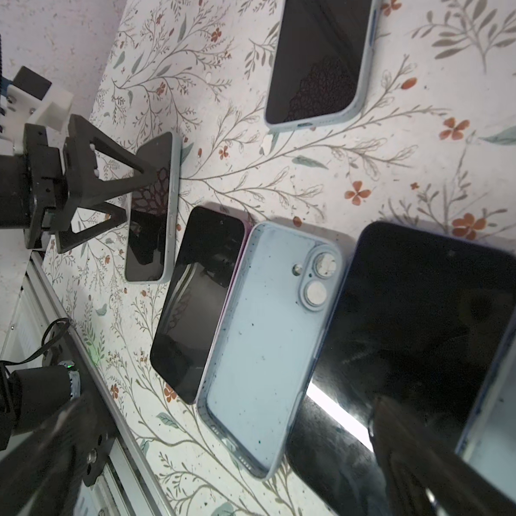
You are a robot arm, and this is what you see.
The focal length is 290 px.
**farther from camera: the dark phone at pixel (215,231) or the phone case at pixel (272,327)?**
dark phone

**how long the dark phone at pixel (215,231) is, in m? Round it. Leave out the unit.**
0.15

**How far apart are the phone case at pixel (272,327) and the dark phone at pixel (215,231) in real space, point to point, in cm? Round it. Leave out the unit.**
9

